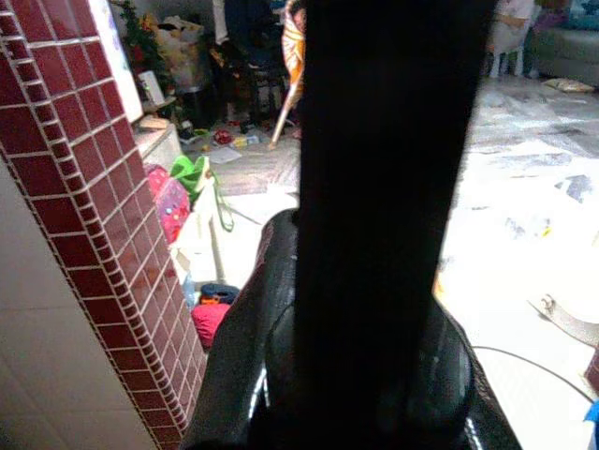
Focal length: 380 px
Need depth of point column 181, row 172 from the camera.
Answer: The depth is 45.0 inches.
Checking: how far is point column 155, row 422 from my camera right now?
Answer: Close to 26.5 inches.
Not the pixel distance, the real one: how far is point column 181, row 172 from point column 125, row 402?
Answer: Approximately 26.5 inches.
Using depth, how far is point column 518, row 311 from point column 489, row 394?
Answer: Around 47.9 inches, point to point.
How far away does point column 128, row 135 sit from the point where this was shot?
Answer: 22.3 inches from the camera.
What's the camera depth reading for point column 187, row 315?
Answer: Roughly 29.5 inches from the viewpoint.
